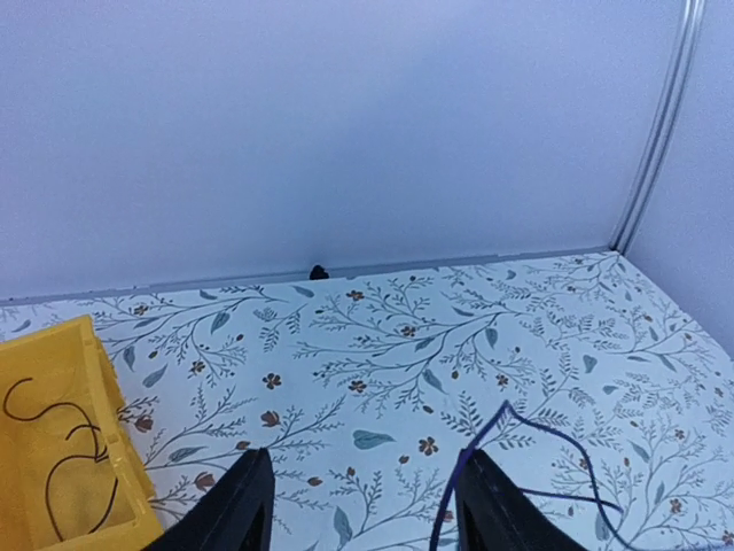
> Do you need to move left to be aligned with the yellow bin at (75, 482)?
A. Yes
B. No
A. Yes
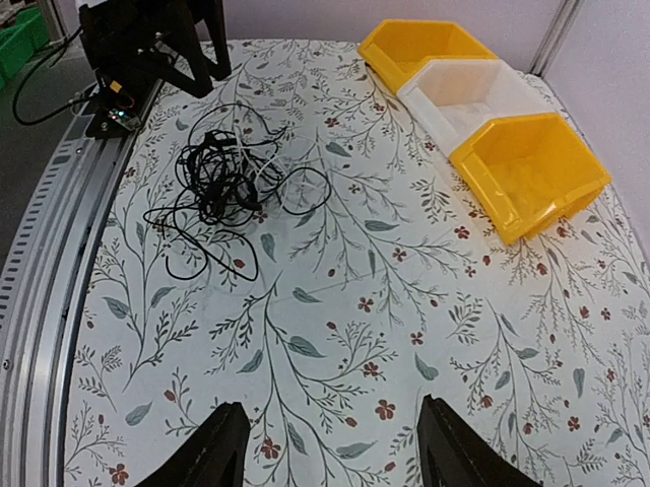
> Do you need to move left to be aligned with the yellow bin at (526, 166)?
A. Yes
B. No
B. No
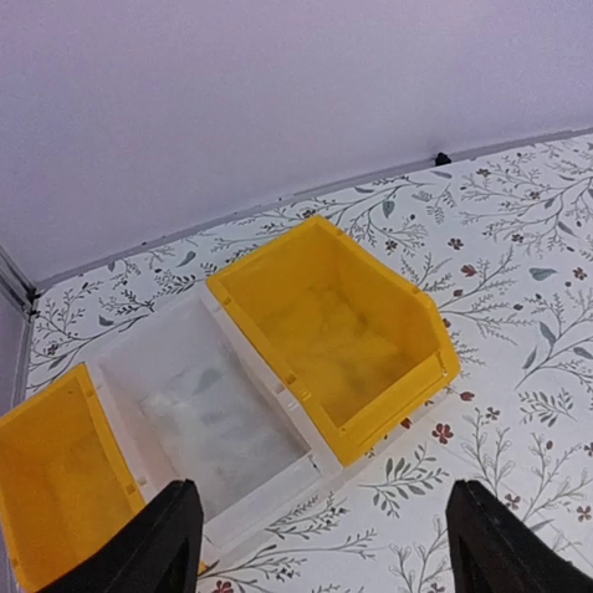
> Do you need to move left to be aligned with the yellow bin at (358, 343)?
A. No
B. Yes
A. No
